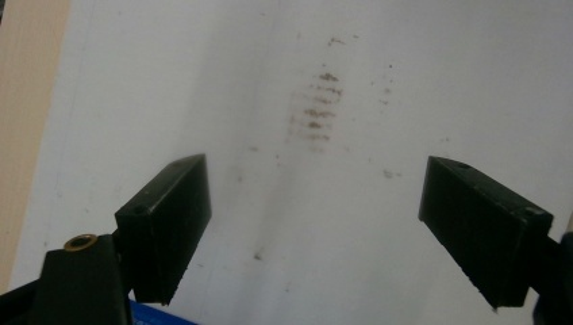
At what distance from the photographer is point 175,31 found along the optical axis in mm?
279

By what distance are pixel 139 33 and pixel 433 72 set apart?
277mm

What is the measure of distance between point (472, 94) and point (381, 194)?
11.9cm

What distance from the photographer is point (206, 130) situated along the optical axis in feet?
0.92

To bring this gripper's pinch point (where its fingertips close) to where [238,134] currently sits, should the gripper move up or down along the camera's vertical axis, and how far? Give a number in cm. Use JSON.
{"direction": "up", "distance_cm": 3.4}

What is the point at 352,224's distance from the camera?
0.27 metres

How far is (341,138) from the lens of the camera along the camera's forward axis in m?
0.27

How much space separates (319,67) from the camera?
0.27 m

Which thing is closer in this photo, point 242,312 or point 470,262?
point 470,262

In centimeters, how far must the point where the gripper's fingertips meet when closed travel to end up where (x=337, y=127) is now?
16.5

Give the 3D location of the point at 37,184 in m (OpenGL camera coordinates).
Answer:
(-0.256, -0.023, -0.298)

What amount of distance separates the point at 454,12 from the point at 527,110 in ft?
0.35

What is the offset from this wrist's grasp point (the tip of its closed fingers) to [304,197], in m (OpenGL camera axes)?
(0.007, -0.024, -0.161)

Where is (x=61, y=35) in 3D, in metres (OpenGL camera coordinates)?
(-0.224, 0.126, -0.290)

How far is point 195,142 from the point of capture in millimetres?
282

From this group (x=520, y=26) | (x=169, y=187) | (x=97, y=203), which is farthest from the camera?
(x=97, y=203)

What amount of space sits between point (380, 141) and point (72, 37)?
1.038 ft

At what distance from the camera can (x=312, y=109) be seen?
0.27m

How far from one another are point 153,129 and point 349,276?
234 mm

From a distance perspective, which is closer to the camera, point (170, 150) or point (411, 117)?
point (411, 117)

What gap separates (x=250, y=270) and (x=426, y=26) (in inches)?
10.86

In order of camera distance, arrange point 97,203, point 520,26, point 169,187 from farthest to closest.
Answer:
point 97,203 → point 520,26 → point 169,187

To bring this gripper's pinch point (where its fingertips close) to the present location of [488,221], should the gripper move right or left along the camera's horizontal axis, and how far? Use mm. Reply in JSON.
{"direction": "right", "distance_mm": 41}

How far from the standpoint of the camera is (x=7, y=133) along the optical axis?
29.9 cm

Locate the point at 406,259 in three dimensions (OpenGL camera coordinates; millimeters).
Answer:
(110, -89, -269)

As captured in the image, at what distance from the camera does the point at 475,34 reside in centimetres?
25.6

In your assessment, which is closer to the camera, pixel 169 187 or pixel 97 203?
pixel 169 187
